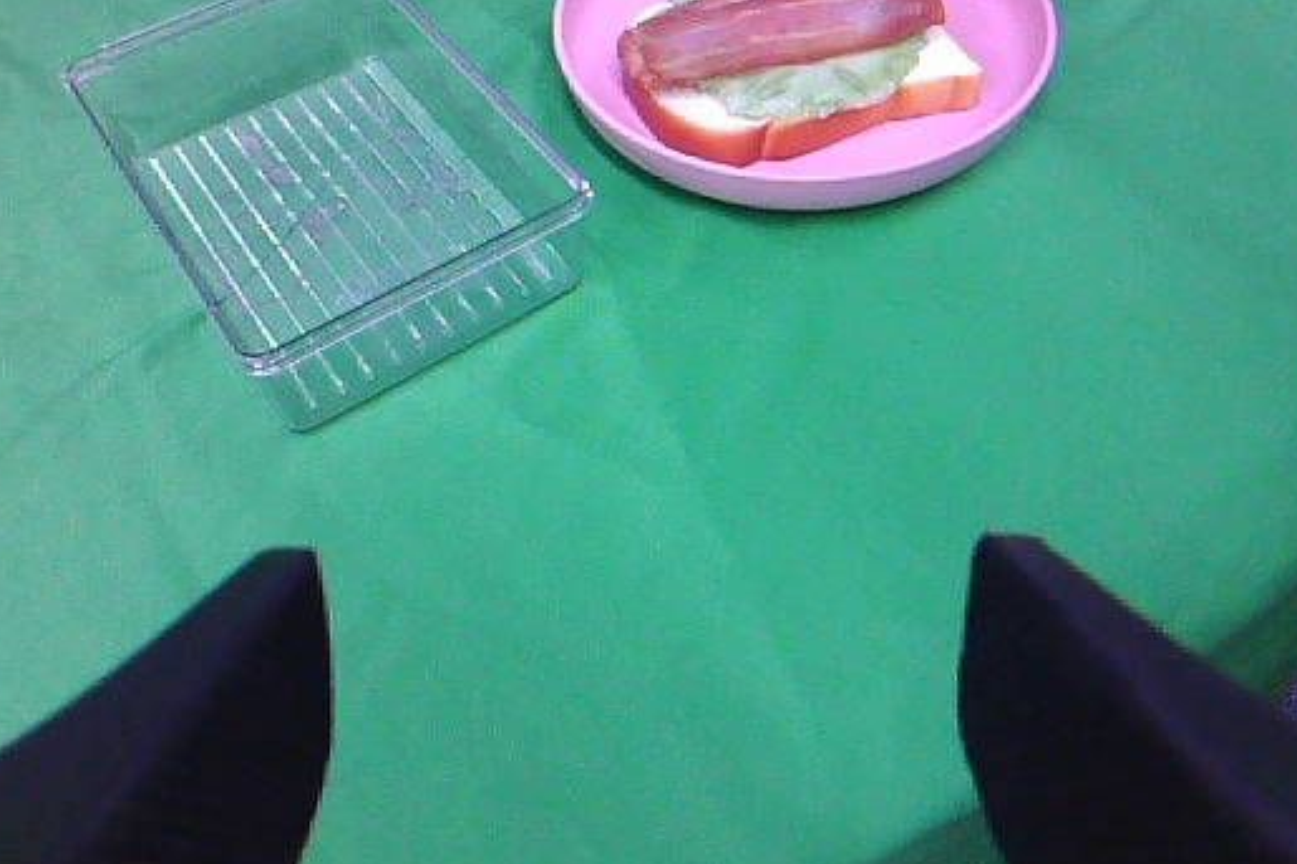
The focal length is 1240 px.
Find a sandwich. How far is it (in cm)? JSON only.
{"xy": [776, 54], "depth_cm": 51.1}
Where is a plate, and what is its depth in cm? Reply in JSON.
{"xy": [1001, 6], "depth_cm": 54.6}
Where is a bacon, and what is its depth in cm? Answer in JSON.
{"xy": [686, 44], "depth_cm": 51.6}
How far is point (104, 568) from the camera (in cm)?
40.3
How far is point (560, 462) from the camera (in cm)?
42.2
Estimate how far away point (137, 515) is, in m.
0.41
